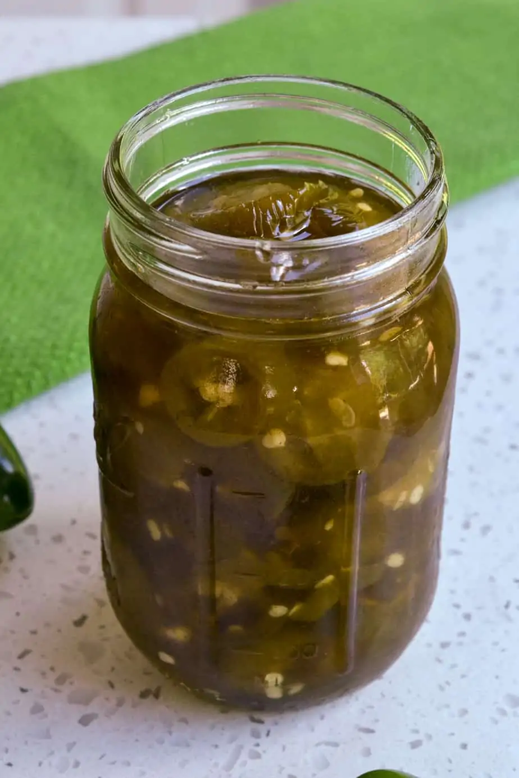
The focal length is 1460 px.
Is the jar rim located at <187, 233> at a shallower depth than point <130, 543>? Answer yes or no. yes
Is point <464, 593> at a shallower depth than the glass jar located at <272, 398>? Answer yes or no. no
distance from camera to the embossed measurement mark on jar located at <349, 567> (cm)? roughly 32.4 centimetres
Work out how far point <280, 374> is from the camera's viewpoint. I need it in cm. roughly 29.6 centimetres
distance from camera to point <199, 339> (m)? roughly 0.299 metres
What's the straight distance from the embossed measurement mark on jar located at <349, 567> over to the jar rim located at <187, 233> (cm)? roughly 8.6 centimetres
